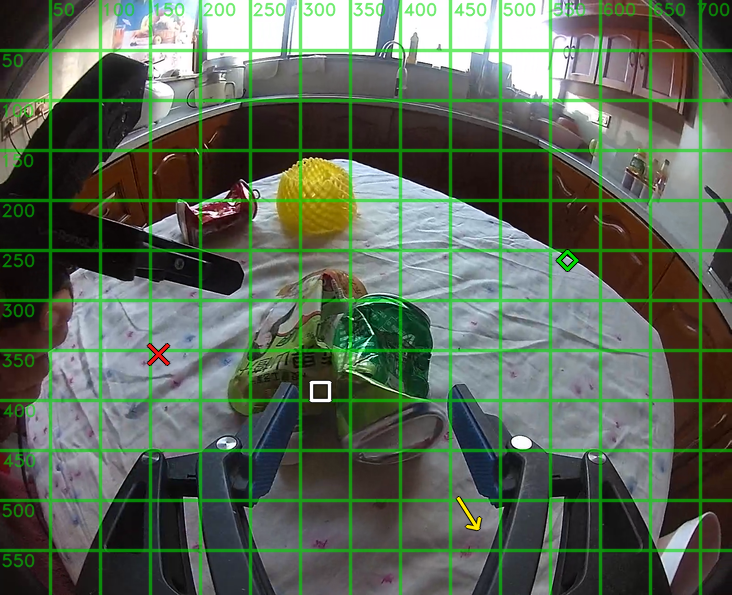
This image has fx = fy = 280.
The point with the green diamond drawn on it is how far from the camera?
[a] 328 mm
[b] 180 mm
[a]
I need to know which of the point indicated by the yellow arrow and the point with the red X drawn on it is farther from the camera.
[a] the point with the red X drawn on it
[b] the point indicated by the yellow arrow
[a]
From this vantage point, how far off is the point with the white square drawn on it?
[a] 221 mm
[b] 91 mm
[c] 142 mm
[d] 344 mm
[c]
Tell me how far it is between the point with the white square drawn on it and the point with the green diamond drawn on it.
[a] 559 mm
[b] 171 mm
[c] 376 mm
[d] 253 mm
[c]
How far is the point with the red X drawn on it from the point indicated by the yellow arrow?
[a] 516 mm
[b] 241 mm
[b]
